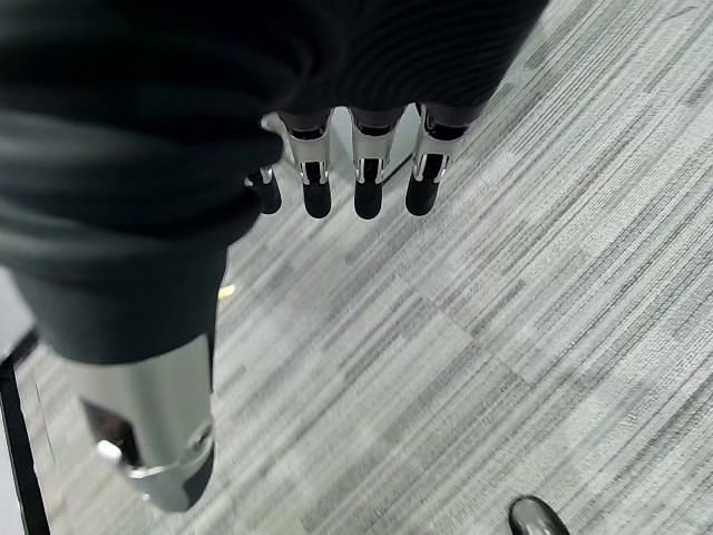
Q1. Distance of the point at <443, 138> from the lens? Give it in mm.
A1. 148 mm.

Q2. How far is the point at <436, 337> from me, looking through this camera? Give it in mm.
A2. 644 mm.

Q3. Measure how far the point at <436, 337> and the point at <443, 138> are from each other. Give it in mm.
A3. 537 mm.

